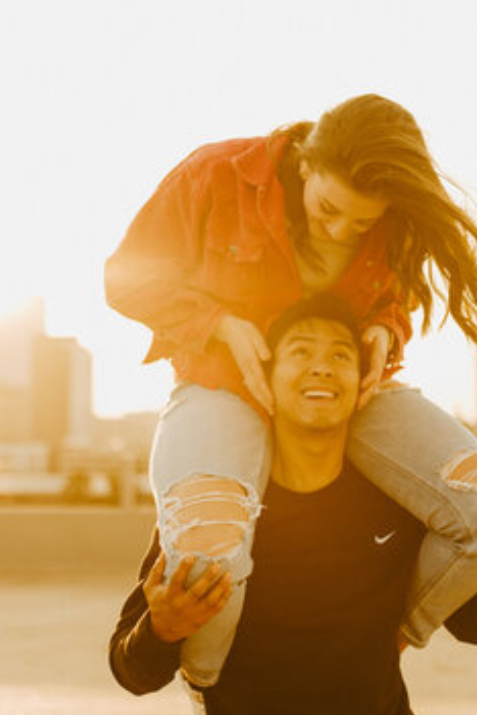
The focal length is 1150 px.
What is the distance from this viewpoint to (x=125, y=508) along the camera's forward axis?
13.7 metres

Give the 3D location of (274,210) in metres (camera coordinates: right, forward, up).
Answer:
(0.07, 2.10, 0.27)

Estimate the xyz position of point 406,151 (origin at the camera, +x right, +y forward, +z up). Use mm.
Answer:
(293, 1994, 359)

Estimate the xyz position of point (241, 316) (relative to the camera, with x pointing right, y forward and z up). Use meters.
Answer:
(0.01, 2.12, 0.08)

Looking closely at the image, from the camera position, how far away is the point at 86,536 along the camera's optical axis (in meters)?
13.5

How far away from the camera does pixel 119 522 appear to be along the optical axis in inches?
525

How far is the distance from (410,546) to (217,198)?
0.73 m

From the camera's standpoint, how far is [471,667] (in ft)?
23.8

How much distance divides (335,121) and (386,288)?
358 mm

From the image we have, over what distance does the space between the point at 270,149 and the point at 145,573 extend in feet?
2.68

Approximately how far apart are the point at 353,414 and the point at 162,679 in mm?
575

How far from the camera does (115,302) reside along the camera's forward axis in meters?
2.17

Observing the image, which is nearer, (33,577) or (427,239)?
(427,239)

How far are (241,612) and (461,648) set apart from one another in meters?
6.46

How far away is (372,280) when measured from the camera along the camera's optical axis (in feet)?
7.18

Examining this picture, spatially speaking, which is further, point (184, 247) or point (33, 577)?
point (33, 577)

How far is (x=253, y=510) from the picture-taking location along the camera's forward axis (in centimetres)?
188

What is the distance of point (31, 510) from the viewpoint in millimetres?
13739

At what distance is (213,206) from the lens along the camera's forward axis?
7.05 feet

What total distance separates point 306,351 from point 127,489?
1313 centimetres

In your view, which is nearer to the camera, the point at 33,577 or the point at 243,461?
the point at 243,461
